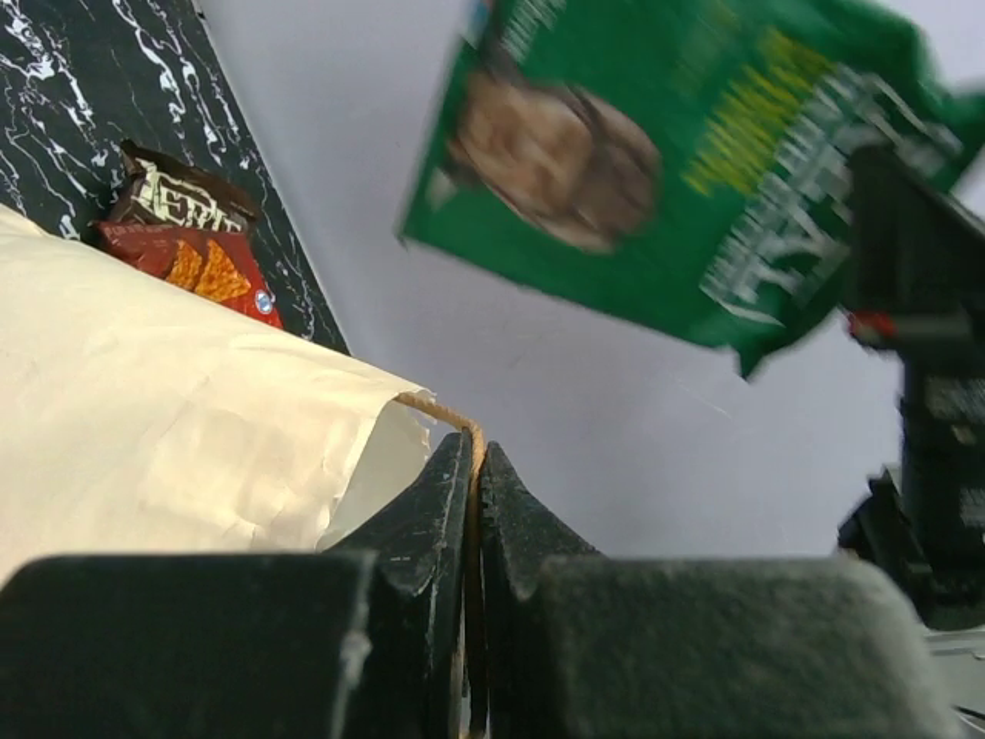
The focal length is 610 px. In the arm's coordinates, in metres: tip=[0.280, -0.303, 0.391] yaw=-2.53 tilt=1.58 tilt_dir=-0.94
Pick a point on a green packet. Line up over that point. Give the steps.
Green packet: pixel (634, 157)
Where the gripper would land: left of the picture
Error right in the picture ≈ 0.073 m
Error up in the picture ≈ 0.214 m
Picture right, in the arm's axes = (cos(yaw), sin(yaw)) = (cos(-2.53), sin(-2.53)) = (-0.819, -0.574)
Picture up, in the arm's axes = (-sin(yaw), cos(yaw)) = (0.574, -0.819)
Move = error right * picture right + error up * picture up = 0.073 * (-0.819, -0.574) + 0.214 * (0.574, -0.819) = (0.063, -0.217) m
Goal = tip + move = (0.280, -0.303) + (0.063, -0.217) = (0.343, -0.520) m
Distance to move = sqrt(0.063^2 + (-0.217)^2) = 0.226 m
Lined up to begin with (within 0.02 m)? 0.226 >= 0.02, so no
